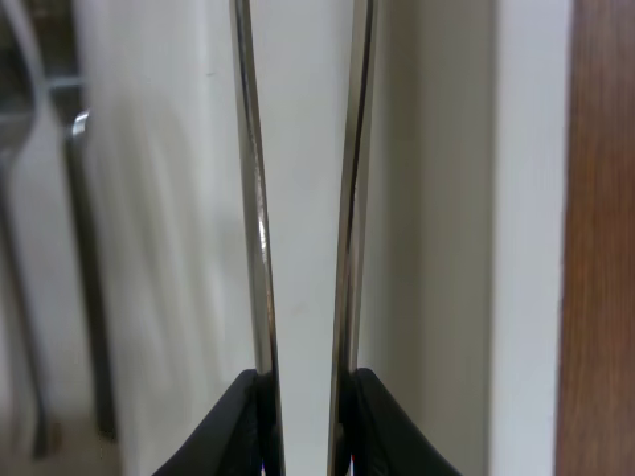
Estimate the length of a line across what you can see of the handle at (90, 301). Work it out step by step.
Actual size: about 12.5 cm
Opposite edges: (75, 117), (102, 435)
Size in the image = sqrt((102 - 75)^2 + (435 - 117)^2) = 319 px
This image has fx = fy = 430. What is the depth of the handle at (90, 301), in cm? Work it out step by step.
Depth = focal length * actual size / size in the image = 430 * 12.5 / 319 = 16.8 cm
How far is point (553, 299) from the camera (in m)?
0.099
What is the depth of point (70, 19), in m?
0.151
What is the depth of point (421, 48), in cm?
13.8
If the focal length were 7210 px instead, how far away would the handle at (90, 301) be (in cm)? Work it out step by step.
Depth = focal length * actual size / size in the image = 7210 * 12.5 / 319 = 282.5 cm
